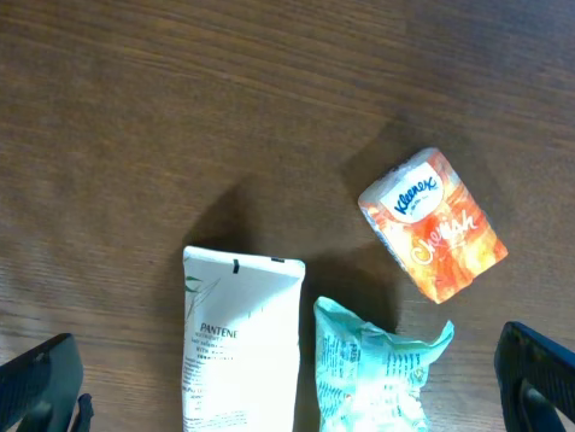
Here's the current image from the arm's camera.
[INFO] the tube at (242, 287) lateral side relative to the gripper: left
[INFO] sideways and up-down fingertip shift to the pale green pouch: right 2.0 inches; down 3.4 inches
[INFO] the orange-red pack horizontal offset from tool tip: right 3.2 inches
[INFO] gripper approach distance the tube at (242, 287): 3.8 inches
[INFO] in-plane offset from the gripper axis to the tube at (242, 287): left 0.7 inches; down 2.0 inches
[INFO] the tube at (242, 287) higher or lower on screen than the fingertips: higher
